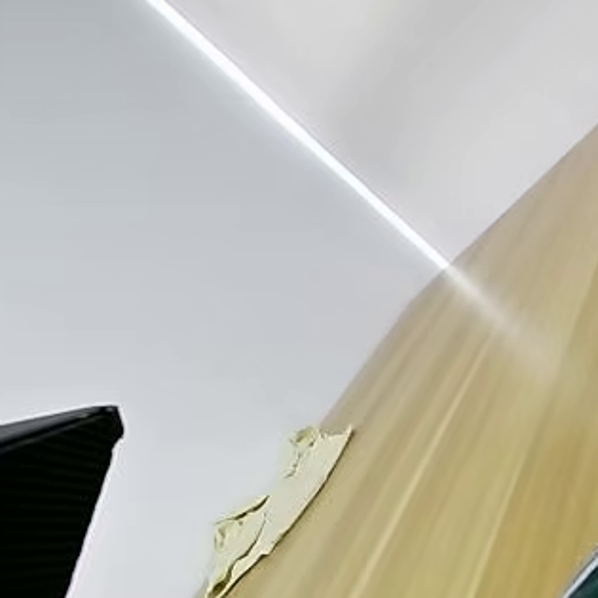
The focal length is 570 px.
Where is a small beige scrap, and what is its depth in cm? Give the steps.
Position in the image: (247, 536)
Edges: (209, 577), (332, 435)
Size in pixels = √((332 - 209)² + (577 - 435)²) = 188 px
Real size ≈ 21.1 cm
Depth = focal length × real size / size in pixels = 570 × 21.1 / 188 = 64.0 cm
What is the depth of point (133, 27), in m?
0.883
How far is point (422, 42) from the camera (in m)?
0.804
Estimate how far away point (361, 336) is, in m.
0.891
